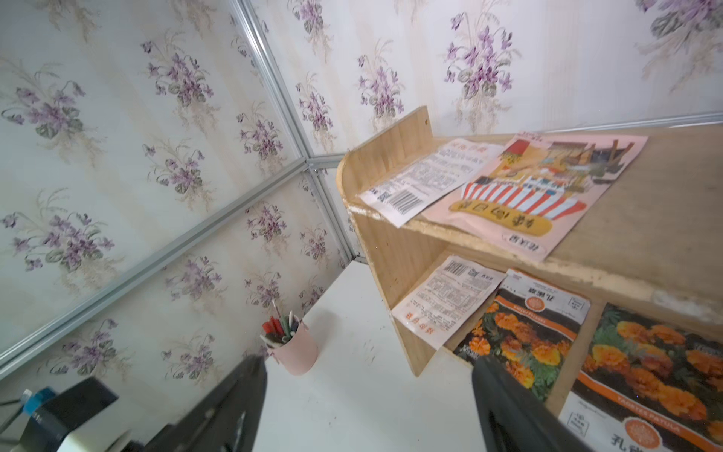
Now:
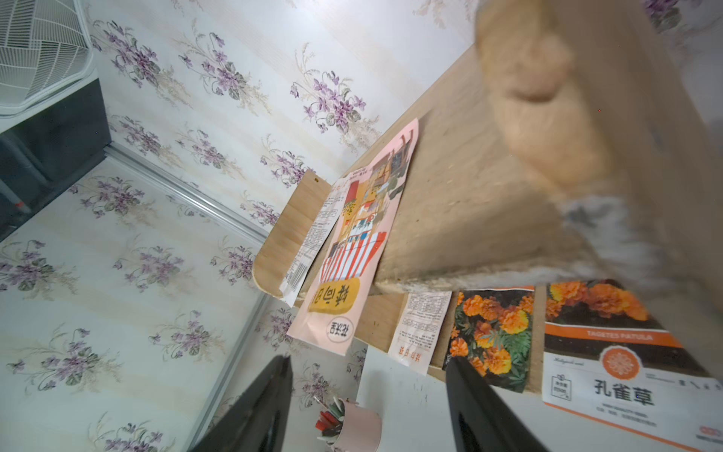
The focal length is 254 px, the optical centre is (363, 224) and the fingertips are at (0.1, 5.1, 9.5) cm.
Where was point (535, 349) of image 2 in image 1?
[559, 384]
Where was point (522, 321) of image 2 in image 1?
[554, 358]
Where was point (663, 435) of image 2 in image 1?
out of view
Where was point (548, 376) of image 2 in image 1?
[567, 410]
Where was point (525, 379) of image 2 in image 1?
[542, 402]
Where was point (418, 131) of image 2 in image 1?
[641, 148]
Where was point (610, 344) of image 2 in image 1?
[636, 416]
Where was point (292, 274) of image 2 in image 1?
[389, 194]
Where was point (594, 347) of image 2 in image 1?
[620, 411]
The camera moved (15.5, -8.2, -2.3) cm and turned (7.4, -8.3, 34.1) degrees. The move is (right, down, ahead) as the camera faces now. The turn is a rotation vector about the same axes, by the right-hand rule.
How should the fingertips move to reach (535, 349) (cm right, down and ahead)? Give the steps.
In image 1: (559, 384)
Lens distortion: small
Corrected for the turn = (559, 384) rotated by (-7.4, 8.3, -34.1) degrees = (726, 274)
Shift in x = 726 - 535 = 191 px
Pixels from centre = 726 - 363 = 363 px
Depth = (focal length * move right - pixels from centre * move ahead) / shift = (254 * 15.5 - 363 * (-2.3)) / 191 = (3937 - (-834.9)) / 191 = 4771.9 / 191 = 25.0 cm
Right of the camera ≈ 16.9 cm
Down from the camera ≈ 11.5 cm
From the fingertips = (right, down, depth) - fingertips = (16.9, 11.5, 25.0) - (0.1, 5.1, 9.5) = (16.8, 6.4, 15.5) cm
Between the fingers? no
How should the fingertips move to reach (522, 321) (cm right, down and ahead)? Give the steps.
In image 1: (554, 358)
Lens distortion: small
Corrected for the turn = (554, 358) rotated by (-7.4, 8.3, -34.1) degrees = (696, 251)
Shift in x = 696 - 522 = 174 px
Pixels from centre = 696 - 363 = 333 px
Depth = (focal length * move right - pixels from centre * move ahead) / shift = (254 * 15.5 - 333 * (-2.3)) / 174 = (3937 - (-765.9)) / 174 = 4702.9 / 174 = 27.0 cm
Right of the camera ≈ 16.8 cm
Down from the camera ≈ 9.7 cm
From the fingertips = (right, down, depth) - fingertips = (16.8, 9.7, 27.0) - (0.1, 5.1, 9.5) = (16.7, 4.6, 17.5) cm
Between the fingers? no
